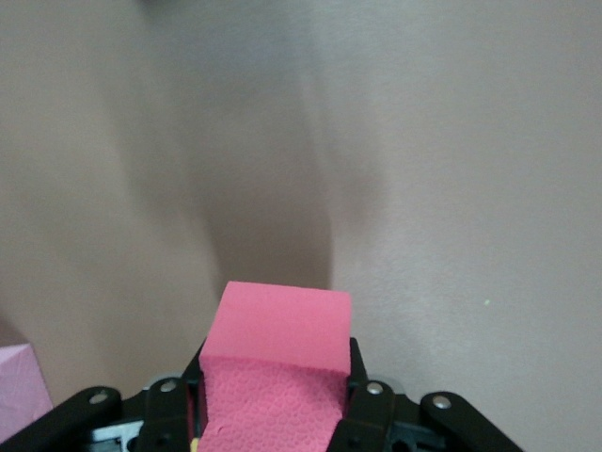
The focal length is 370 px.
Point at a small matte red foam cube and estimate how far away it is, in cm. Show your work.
Position in the image: (275, 372)
Edge pixels: (200, 366), (350, 368)
Size in pixels = √((350 - 200)² + (368 - 366)²) = 150 px
Actual size ≈ 5.3 cm
Distance from the camera = focal length × actual size / size in pixels = 370 × 5.3 / 150 = 13.1 cm
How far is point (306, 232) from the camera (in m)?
0.210
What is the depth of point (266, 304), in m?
0.160
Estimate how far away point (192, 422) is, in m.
0.109
